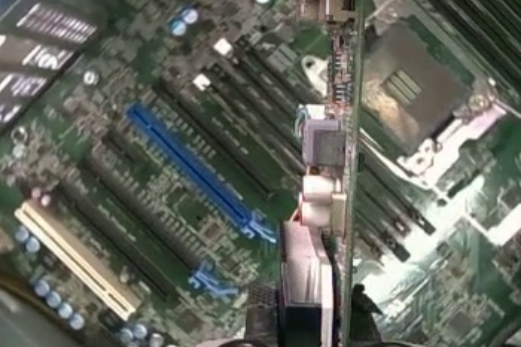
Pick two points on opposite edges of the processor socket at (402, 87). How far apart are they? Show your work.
Physical size ~ 4.5 cm
Opposite edges: (375, 115), (432, 58)
Apparent size = sqrt((432 - 375)**2 + (115 - 58)**2) = 81 px
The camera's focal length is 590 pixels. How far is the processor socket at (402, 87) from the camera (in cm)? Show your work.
Depth = focal length * physical size / apparent size = 590 * 4.5 / 81 = 32.8 cm
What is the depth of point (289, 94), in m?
0.327
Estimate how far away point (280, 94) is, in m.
0.330
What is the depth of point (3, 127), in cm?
32.6
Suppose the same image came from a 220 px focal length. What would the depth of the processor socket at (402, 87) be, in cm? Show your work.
Depth = focal length * physical size / apparent size = 220 * 4.5 / 81 = 12.2 cm
